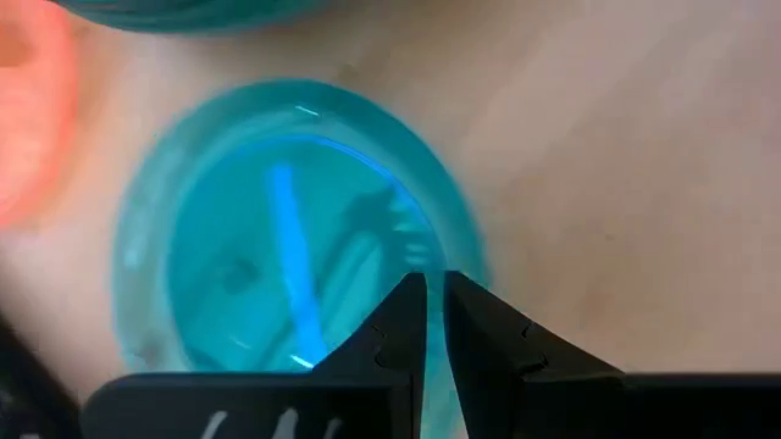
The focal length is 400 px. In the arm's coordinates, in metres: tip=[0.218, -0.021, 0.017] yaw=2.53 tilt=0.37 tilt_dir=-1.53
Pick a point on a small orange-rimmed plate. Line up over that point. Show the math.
Small orange-rimmed plate: at (37, 49)
Spot straight below the gripper: (440, 277)
Error right in the picture ≈ -0.177 m
Error up in the picture ≈ 0.093 m
Picture right, in the arm's axes = (cos(yaw), sin(yaw)) = (cos(2.53), sin(2.53)) = (-0.819, 0.574)
Picture up, in the arm's axes = (-sin(yaw), cos(yaw)) = (-0.574, -0.819)
Move = error right × picture right + error up × picture up = -0.177 × (-0.819, 0.574) + 0.093 × (-0.574, -0.819) = (0.092, -0.178) m
Goal = tip + move = (0.218, -0.021) + (0.092, -0.178) = (0.310, -0.199) m
Distance to move = √(0.092² + (-0.178)²) = 0.200 m
Lined up to begin with (within 0.02 m)? 0.200 ≥ 0.02, so no
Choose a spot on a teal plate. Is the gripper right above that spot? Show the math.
Teal plate: at (294, 200)
Spot straight below the gripper: (440, 277)
Error right in the picture ≈ -0.053 m
Error up in the picture ≈ 0.026 m
Picture right, in the arm's axes = (cos(yaw), sin(yaw)) = (cos(2.53), sin(2.53)) = (-0.819, 0.574)
Picture up, in the arm's axes = (-sin(yaw), cos(yaw)) = (-0.574, -0.819)
Move = error right × picture right + error up × picture up = -0.053 × (-0.819, 0.574) + 0.026 × (-0.574, -0.819) = (0.028, -0.052) m
Goal = tip + move = (0.218, -0.021) + (0.028, -0.052) = (0.246, -0.073) m
Distance to move = √(0.028² + (-0.052)²) = 0.059 m
Lined up (within 0.02 m)? 0.059 ≥ 0.02, so no
